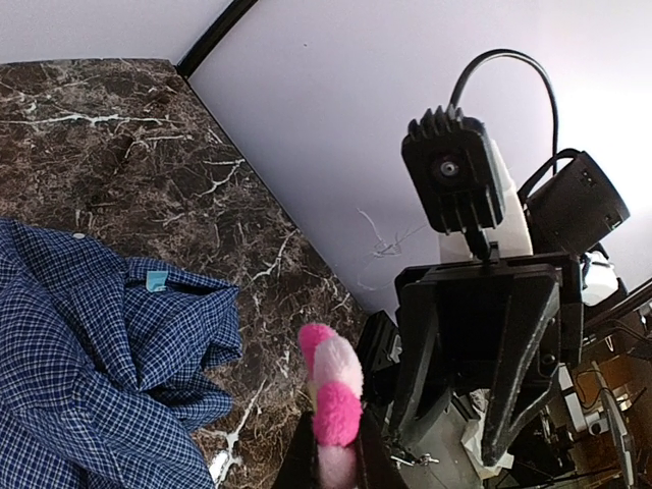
Operator: What's the distance from my viewpoint to pixel 151,255? In inches, please.
Robot: 15.8
Operator: closest to cam between pixel 358,125 and pixel 293,307?
Robot: pixel 293,307
Operator: Tell me how far into the scene pixel 230,250 sits, measured from the camera. In inches, please.
Robot: 20.5
